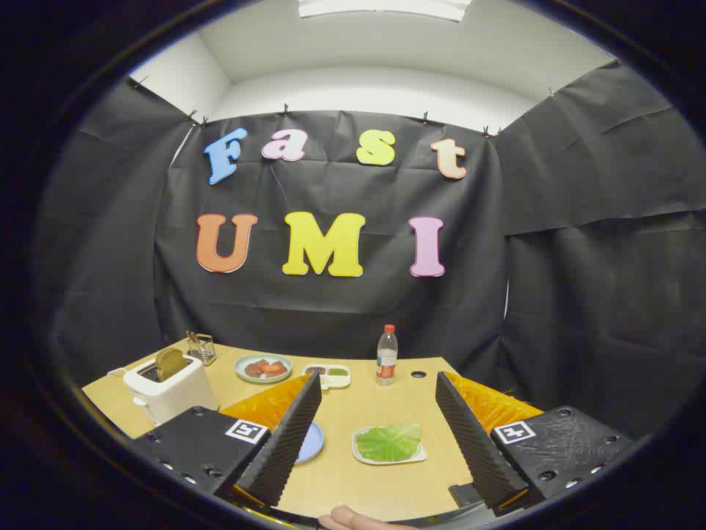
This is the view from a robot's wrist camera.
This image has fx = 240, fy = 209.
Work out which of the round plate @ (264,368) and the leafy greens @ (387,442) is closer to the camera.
The leafy greens
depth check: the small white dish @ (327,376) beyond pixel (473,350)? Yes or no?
No
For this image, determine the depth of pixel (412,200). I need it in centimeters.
Approx. 105.8 centimeters
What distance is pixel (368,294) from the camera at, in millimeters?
Approx. 1035 millimeters
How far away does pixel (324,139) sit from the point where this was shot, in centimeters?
Approx. 105.5 centimeters
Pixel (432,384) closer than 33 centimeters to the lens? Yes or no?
No
